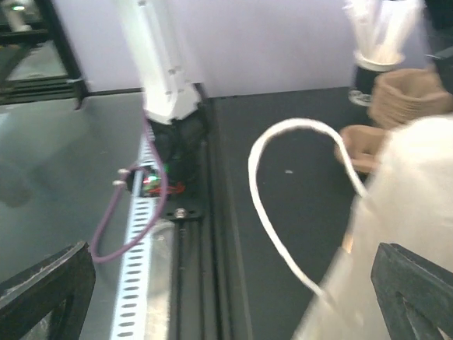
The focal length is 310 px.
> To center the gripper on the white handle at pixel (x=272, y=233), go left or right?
Going by the photo, right.
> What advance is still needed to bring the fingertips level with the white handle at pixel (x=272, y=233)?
Something like 289 mm.
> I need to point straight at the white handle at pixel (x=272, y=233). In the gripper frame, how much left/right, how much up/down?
It's 63 mm to the right and 236 mm down in the gripper's frame.
